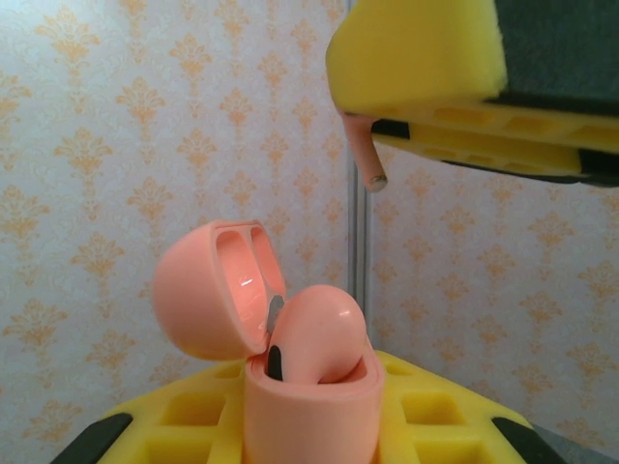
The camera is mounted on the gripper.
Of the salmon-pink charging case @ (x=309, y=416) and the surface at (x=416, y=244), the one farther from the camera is the surface at (x=416, y=244).
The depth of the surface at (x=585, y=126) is 6.2 cm.
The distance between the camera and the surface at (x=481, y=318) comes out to 65.5 cm.
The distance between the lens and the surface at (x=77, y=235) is 43.7 cm.
